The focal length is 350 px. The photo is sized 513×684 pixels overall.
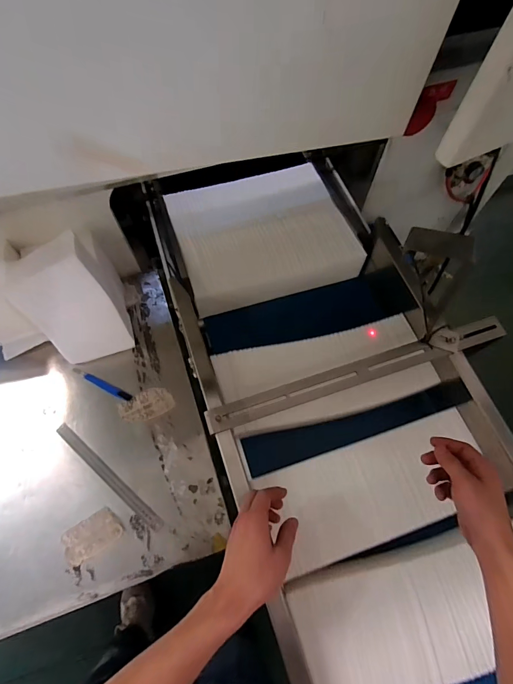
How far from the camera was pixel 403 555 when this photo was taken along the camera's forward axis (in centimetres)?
55.1

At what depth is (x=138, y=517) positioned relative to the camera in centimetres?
71.3

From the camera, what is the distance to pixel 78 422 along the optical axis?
0.801 metres

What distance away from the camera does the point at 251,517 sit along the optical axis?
43.3cm

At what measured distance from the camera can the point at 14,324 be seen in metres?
0.763

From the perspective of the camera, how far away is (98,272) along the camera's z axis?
748 millimetres

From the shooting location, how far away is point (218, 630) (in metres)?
0.353

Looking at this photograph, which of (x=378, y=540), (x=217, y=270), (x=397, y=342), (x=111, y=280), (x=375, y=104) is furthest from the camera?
(x=111, y=280)

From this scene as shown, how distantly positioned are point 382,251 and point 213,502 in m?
0.636

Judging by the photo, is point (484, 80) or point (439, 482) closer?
point (484, 80)

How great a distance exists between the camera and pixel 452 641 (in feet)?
1.669

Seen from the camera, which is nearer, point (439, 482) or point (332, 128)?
point (332, 128)

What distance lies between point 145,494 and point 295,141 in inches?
27.68

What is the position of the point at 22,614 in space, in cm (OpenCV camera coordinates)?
(-43.0, 50.2, 63.8)

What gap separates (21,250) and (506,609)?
1017mm

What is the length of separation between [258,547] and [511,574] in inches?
11.19

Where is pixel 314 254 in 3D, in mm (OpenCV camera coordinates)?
(129, -196, 777)

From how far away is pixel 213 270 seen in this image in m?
0.754

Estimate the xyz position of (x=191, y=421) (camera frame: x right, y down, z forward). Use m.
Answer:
(-0.148, 0.182, 0.795)

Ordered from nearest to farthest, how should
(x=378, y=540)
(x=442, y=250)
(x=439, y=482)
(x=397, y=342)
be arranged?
(x=442, y=250) < (x=439, y=482) < (x=378, y=540) < (x=397, y=342)

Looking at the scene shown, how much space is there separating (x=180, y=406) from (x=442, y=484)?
54.5cm

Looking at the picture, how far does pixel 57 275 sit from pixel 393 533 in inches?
29.76

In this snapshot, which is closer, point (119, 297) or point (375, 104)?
point (375, 104)
